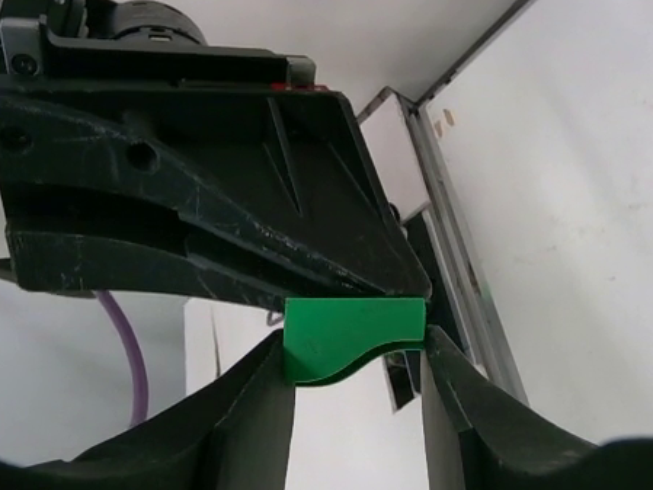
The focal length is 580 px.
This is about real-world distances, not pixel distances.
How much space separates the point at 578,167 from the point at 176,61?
43.8cm

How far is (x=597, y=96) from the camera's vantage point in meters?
0.522

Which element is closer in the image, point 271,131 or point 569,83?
point 271,131

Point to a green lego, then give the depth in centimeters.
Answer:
(348, 333), 13.1 centimeters

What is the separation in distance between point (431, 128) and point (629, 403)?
399 mm

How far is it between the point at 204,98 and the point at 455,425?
0.127 meters

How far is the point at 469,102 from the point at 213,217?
0.563 m

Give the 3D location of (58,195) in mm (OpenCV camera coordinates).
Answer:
(-80, -15, 180)

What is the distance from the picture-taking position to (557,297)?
50.1 centimetres

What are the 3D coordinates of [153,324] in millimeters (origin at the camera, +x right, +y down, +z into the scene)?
(-343, 161, 1176)

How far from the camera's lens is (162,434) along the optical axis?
8.3cm

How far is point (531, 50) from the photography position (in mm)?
603

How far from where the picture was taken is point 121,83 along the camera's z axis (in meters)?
0.171

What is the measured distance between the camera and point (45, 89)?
0.519 ft

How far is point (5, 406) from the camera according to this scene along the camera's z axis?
1.067m

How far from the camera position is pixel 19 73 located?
0.167 metres

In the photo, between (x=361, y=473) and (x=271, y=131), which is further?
(x=361, y=473)
